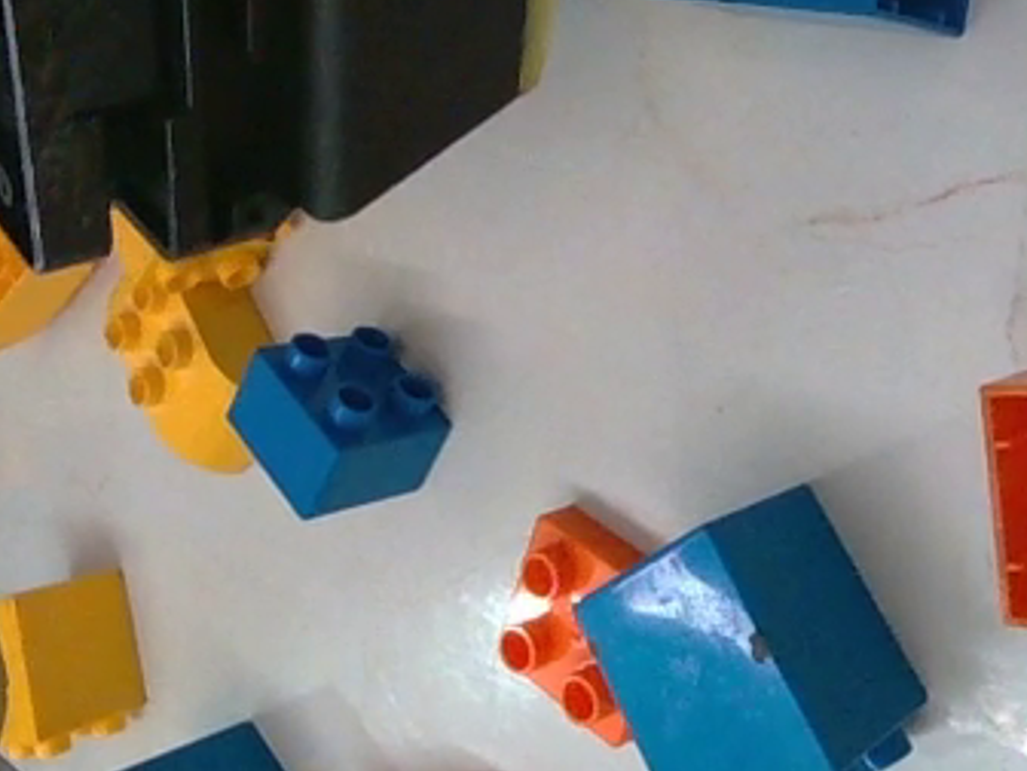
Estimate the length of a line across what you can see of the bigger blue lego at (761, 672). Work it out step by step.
True size ≈ 4.3 cm
Endpoints: (633, 737), (879, 613)
Size in the image = √((879 − 633)² + (737 − 613)²) = 275 px
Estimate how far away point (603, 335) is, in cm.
22.7
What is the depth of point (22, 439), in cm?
37.3
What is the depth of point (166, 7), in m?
0.15
